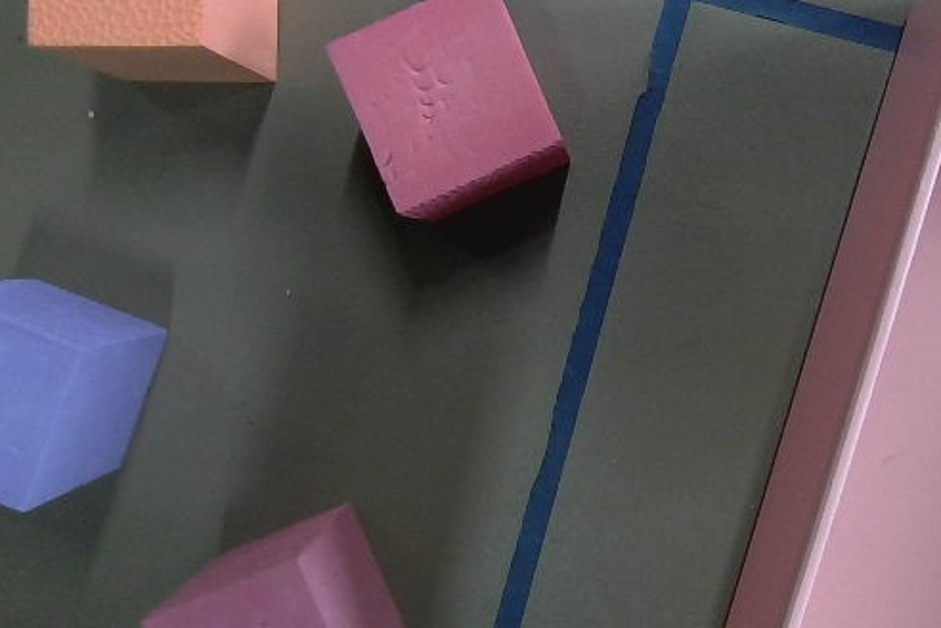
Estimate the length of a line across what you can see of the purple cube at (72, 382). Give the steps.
Real size ≈ 7.5 cm
Edges: (72, 293), (72, 489)
Size in pixels = 489 − 293 = 196 px
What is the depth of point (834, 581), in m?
0.35
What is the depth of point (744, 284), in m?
0.35
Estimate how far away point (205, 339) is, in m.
0.35
